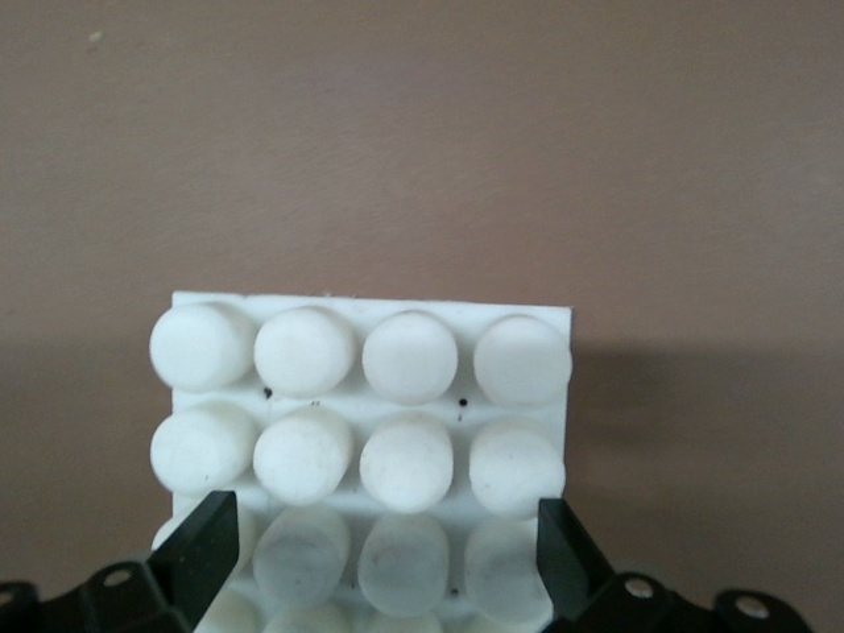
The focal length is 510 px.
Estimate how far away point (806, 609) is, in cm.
16.4
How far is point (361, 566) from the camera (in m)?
0.146
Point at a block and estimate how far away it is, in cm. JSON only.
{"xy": [385, 435], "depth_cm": 14.4}
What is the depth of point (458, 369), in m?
0.153
